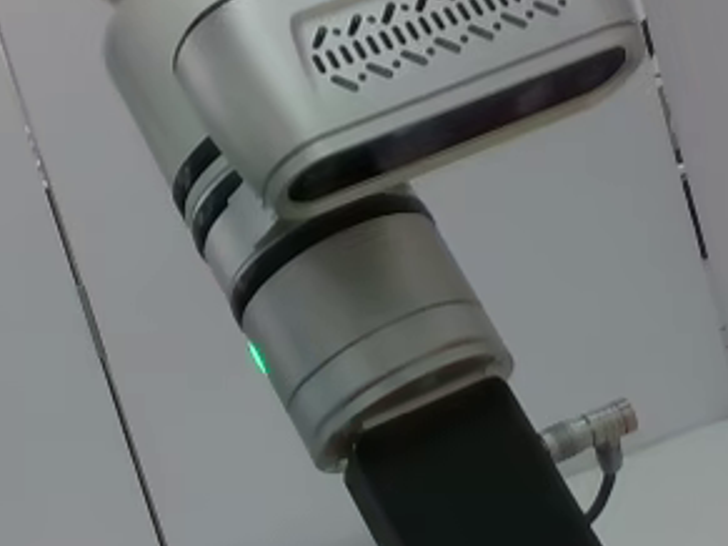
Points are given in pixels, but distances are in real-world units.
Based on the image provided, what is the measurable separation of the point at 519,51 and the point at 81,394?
0.606 meters

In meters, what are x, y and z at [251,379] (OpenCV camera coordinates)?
(-0.069, 0.065, 0.919)

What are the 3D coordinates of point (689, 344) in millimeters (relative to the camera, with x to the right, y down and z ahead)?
(217, 48, 1013)

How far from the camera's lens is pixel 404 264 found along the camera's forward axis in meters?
0.362

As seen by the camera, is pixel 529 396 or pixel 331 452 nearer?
pixel 331 452

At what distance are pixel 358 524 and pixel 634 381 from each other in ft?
0.688

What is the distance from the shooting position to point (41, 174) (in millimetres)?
877

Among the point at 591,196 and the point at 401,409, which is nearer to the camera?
the point at 401,409

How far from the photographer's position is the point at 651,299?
1.003m

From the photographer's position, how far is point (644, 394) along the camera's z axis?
1.003 m

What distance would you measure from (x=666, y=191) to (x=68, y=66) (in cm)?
39.3

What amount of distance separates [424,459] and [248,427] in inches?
22.83

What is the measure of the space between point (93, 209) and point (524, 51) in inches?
23.33

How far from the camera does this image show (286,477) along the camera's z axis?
927 mm

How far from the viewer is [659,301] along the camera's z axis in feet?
3.295

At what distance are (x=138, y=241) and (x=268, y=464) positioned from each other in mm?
157

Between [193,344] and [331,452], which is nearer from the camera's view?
[331,452]

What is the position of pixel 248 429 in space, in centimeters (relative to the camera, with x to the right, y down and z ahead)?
(-7.0, 9.5, 91.9)

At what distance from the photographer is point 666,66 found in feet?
3.221

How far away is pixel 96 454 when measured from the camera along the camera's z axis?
2.921ft

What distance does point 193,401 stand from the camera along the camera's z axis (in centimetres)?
90.8
